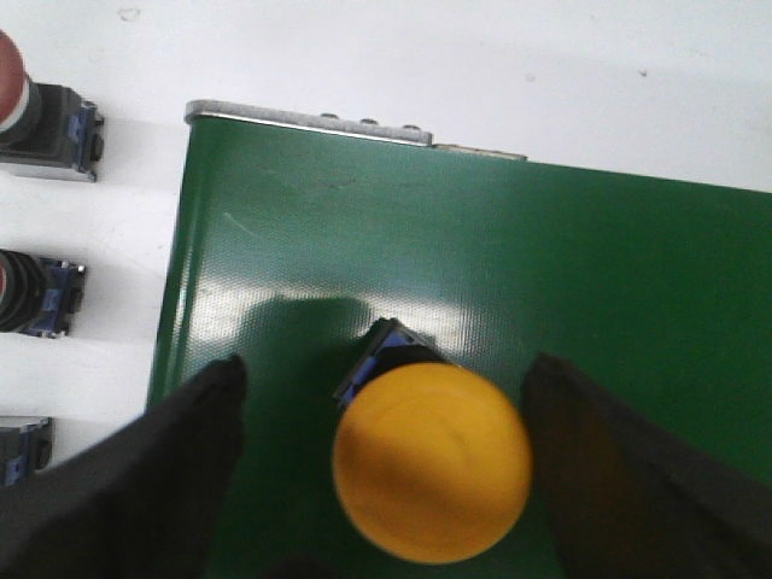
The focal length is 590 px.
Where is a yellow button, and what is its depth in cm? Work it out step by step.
Position in the image: (430, 465)
Edges: (371, 541), (478, 375)
Apparent size = sqrt((478 - 371)^2 + (541 - 375)^2) = 197 px
Physical size ≈ 3.7 cm
Distance from the camera = focal length * physical size / apparent size = 590 * 3.7 / 197 = 11.1 cm
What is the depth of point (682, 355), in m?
0.196
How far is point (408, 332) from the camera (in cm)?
17.7
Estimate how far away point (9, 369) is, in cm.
24.1
